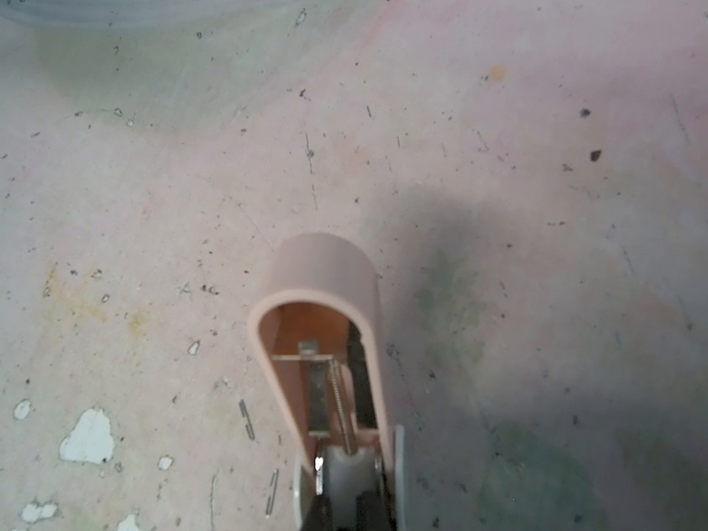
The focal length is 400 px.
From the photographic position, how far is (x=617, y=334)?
0.119 m

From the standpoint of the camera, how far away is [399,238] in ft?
0.452

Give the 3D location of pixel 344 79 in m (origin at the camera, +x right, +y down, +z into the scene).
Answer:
(-0.004, -0.068, 0.161)

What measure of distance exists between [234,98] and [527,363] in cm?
14.5

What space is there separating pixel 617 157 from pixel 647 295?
0.043 metres

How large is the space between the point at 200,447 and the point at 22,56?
204 millimetres

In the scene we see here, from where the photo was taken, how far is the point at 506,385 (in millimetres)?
119

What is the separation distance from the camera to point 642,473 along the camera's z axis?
0.107m

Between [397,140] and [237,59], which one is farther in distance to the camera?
[237,59]

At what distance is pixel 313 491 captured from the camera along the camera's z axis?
96 millimetres

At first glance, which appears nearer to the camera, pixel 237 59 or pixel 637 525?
pixel 637 525

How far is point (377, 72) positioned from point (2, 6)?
0.211m

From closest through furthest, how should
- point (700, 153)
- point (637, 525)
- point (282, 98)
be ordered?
point (637, 525)
point (700, 153)
point (282, 98)

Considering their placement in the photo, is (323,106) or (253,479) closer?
(253,479)

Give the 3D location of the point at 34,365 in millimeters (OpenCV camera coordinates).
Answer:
(-122, 36, 146)

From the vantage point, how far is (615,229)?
0.420 feet

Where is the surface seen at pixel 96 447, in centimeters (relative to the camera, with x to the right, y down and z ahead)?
(-8.9, 5.9, 13.2)

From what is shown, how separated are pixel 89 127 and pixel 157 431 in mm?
129

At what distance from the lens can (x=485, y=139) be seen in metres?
0.144

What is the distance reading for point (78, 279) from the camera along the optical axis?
0.504 ft

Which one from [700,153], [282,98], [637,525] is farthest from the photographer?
[282,98]

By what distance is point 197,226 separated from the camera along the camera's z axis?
0.499 ft

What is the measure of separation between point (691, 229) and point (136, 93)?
21.3cm
